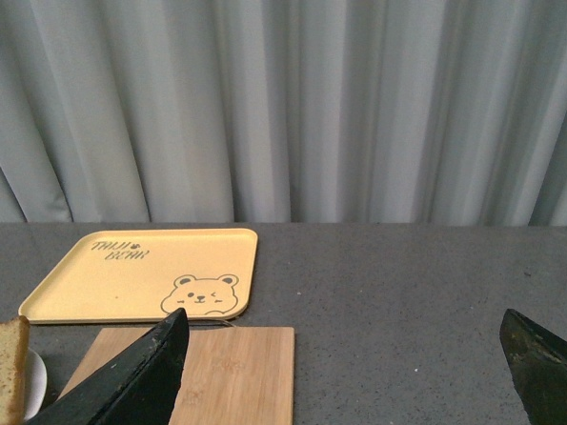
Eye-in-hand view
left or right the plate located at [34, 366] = left
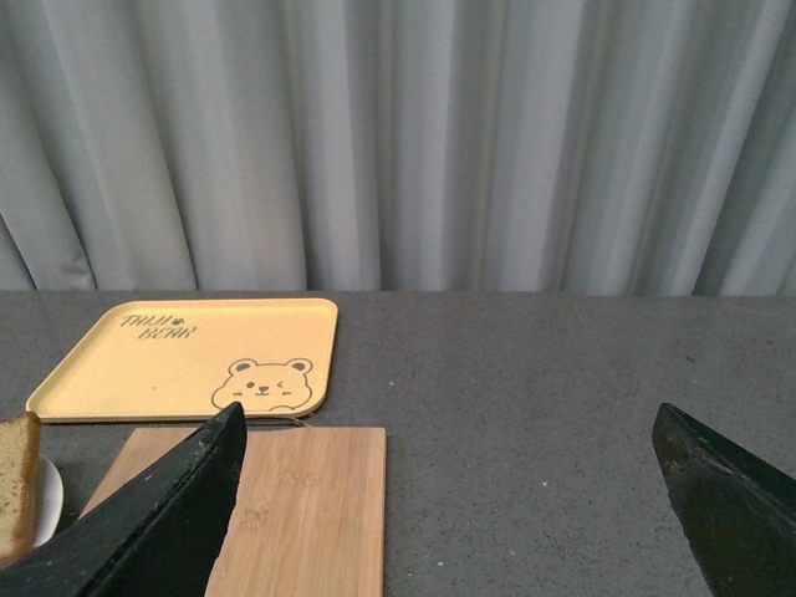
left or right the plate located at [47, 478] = left
